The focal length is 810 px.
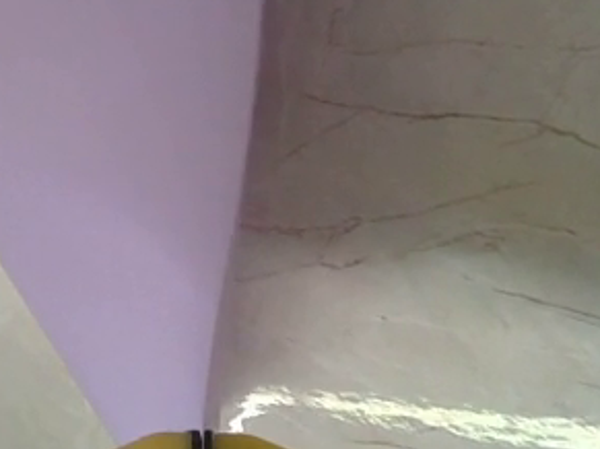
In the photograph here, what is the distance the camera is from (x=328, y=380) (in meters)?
0.130

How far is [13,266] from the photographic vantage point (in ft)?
0.508

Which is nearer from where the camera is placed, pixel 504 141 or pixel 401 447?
pixel 504 141

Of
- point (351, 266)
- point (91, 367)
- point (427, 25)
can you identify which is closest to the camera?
point (427, 25)

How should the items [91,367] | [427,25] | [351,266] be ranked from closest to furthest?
[427,25] < [351,266] < [91,367]

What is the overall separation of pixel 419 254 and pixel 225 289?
0.035 metres

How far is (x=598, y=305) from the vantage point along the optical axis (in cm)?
10.0

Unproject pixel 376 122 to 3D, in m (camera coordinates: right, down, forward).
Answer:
(0.009, -0.012, 0.099)

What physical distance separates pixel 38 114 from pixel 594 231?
0.083 metres

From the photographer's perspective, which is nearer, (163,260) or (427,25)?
(427,25)

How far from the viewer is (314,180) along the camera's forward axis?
0.108m

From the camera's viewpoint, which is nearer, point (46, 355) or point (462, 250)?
point (462, 250)

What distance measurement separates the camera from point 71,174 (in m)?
0.130

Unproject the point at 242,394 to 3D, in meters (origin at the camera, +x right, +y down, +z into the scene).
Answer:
(-0.010, 0.029, 0.143)

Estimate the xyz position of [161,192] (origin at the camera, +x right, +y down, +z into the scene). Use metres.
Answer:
(-0.021, -0.005, 0.123)

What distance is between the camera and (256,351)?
0.134 meters

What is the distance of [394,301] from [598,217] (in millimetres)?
31

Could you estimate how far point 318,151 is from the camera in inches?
4.15

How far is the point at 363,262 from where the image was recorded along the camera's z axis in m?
0.113

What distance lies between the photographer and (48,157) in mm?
131

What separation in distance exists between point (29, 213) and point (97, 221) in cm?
1.7

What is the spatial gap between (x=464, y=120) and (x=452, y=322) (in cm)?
3.0

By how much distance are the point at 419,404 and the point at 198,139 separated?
5.0cm
